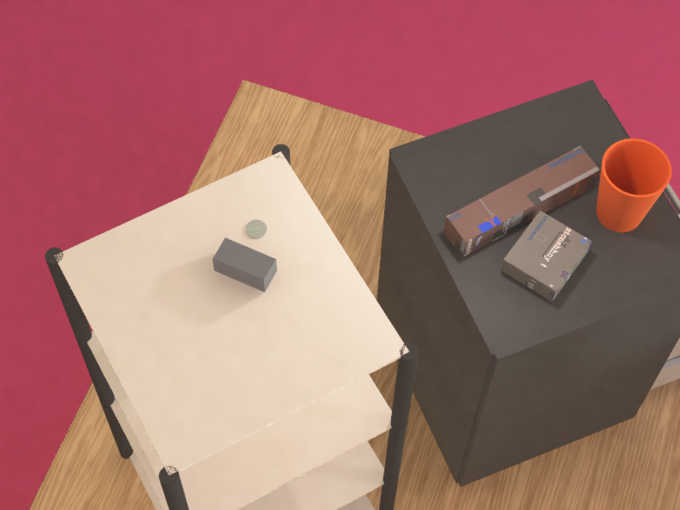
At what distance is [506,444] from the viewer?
184.8cm

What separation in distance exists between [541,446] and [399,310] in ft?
0.955

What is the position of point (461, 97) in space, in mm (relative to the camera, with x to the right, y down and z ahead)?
(300, -387, 3228)

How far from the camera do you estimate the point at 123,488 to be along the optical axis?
1.935 m

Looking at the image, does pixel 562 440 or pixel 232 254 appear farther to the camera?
pixel 562 440

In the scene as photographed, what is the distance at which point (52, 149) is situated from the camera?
313.9cm

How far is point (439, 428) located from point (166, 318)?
0.657m

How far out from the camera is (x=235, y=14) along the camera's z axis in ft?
10.960

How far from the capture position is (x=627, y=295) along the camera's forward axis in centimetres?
158.1

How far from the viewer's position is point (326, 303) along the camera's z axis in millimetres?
1399

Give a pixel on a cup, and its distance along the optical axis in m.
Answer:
[633, 177], 1.615 m

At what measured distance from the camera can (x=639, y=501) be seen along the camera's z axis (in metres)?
1.936

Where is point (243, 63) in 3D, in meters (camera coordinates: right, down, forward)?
(-0.240, -0.477, 3.268)

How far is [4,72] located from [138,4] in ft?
1.250

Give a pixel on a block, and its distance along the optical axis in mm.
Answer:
(245, 264), 1389 mm

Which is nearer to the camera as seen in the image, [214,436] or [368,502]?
[214,436]

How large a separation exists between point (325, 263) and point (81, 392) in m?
1.546

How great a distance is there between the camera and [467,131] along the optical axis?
5.548ft
